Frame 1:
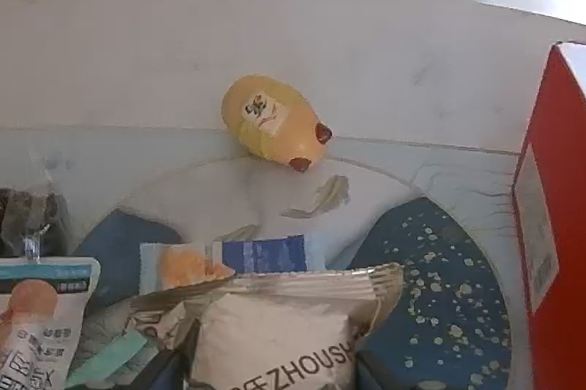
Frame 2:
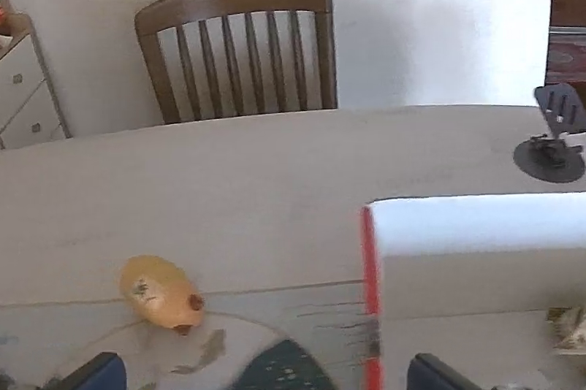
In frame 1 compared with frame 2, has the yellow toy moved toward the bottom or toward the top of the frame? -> toward the top
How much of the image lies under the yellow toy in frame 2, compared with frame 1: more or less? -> less
